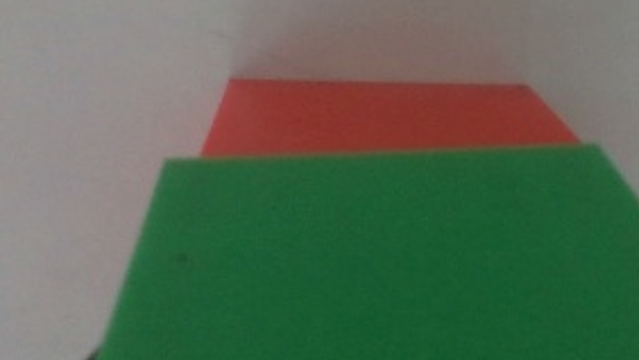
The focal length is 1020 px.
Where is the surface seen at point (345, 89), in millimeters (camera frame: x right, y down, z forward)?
(4, -15, 168)

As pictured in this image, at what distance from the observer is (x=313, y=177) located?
11.5 cm

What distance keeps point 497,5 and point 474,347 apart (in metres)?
0.093

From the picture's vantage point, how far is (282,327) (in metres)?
0.086

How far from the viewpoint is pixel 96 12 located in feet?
0.552

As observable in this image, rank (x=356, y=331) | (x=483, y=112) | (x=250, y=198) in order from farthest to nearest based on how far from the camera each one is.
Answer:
(x=483, y=112) > (x=250, y=198) > (x=356, y=331)

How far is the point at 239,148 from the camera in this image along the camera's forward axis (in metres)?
0.149

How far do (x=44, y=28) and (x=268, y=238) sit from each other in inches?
3.33

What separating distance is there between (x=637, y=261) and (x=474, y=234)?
0.017 metres

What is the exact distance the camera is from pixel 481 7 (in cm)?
16.6

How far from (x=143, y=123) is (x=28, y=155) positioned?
0.020 meters

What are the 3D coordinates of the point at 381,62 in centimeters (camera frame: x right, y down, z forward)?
(1.0, -2.0, 16.9)

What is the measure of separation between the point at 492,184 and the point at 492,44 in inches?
2.19

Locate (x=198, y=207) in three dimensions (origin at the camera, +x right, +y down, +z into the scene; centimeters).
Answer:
(-1.2, 0.3, 10.7)

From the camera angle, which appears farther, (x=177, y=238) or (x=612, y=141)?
(x=612, y=141)

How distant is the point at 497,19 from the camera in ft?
0.547

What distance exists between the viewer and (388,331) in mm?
87

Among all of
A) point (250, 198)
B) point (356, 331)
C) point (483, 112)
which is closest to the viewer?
point (356, 331)

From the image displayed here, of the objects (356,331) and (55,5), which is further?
(55,5)

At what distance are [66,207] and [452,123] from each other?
6.8 cm

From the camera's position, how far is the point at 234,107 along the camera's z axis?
16.1 cm

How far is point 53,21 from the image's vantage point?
16.9 centimetres

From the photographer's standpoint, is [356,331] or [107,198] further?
[107,198]
